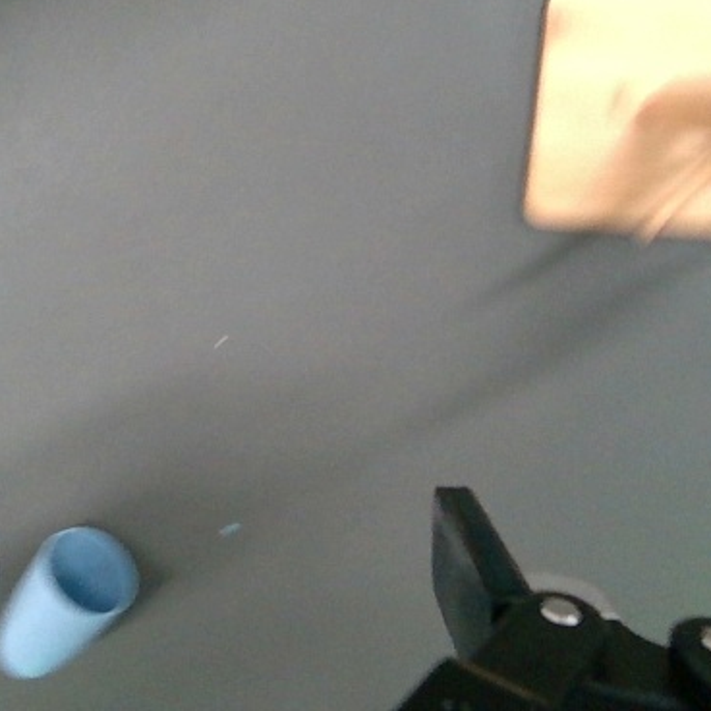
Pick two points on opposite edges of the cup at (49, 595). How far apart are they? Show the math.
Actual size ≈ 7.2 cm
Edges: (26, 572), (93, 638)
Size in pixels = √((93 − 26)² + (638 − 572)²) = 94 px
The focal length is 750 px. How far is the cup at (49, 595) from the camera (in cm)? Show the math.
Distance = focal length × actual size ÷ size in pixels = 750 × 7.2 ÷ 94 = 57.4 cm
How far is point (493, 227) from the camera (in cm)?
53.8
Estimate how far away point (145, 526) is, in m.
0.616
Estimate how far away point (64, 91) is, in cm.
54.9
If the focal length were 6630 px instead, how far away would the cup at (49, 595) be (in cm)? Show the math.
Distance = focal length × actual size ÷ size in pixels = 6630 × 7.2 ÷ 94 = 507.8 cm
